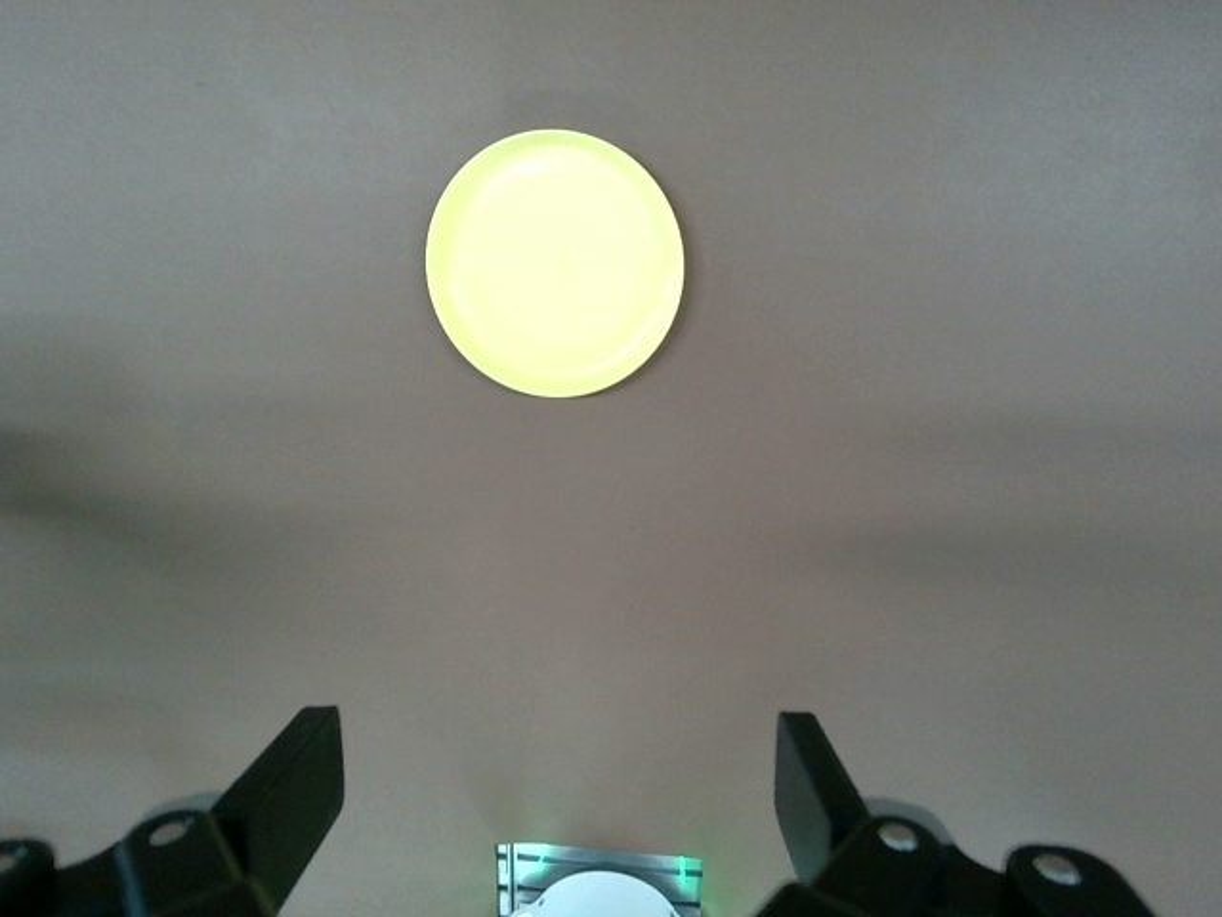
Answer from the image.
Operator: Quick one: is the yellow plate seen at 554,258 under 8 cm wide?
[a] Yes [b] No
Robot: b
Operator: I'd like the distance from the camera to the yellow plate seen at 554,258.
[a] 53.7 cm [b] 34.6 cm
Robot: a
